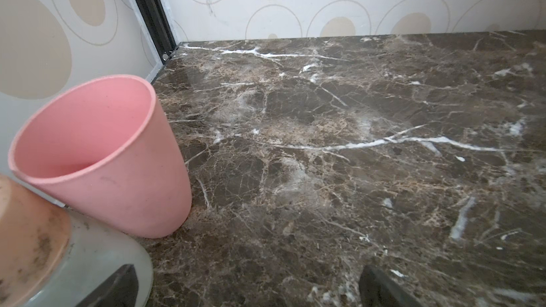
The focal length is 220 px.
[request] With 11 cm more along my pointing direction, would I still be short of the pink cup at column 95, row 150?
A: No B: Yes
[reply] A: No
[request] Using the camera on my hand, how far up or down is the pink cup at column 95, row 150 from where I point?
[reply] Up by 1.5 cm
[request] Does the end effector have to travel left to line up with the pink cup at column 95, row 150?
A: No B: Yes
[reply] B: Yes
